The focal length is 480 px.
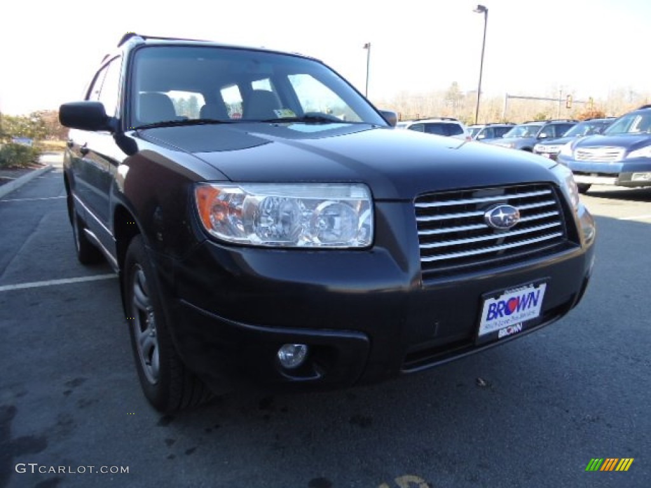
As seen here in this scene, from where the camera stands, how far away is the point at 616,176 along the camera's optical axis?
8430mm

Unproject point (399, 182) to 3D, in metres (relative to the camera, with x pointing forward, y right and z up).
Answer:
(1.65, 0.26, 0.21)

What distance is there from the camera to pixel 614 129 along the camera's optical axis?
965 cm

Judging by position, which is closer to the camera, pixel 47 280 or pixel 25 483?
pixel 25 483

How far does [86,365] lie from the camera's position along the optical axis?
2.66 metres

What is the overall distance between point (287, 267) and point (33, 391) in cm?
172

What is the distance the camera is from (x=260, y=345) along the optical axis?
155 centimetres

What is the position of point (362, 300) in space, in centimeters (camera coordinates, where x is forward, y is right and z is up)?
(153, 12, -18)

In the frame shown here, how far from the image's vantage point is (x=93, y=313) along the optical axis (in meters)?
3.40

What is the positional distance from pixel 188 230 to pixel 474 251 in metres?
1.04

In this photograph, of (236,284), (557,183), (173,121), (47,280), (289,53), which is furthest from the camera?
(47,280)

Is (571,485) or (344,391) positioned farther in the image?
(344,391)

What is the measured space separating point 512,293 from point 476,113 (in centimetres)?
2640

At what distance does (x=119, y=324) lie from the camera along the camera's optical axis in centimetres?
321

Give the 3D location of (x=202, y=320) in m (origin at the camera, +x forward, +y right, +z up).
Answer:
(1.62, -0.42, -0.26)

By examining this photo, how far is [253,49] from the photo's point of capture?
319 centimetres

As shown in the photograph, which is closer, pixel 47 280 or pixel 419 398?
pixel 419 398

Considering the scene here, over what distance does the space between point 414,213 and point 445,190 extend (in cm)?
16

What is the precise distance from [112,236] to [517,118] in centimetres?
5768

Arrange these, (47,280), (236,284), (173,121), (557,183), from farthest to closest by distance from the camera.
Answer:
(47,280) → (173,121) → (557,183) → (236,284)

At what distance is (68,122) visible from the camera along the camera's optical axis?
2598 mm

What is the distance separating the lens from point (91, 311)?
3.45 m

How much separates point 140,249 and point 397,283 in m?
1.13
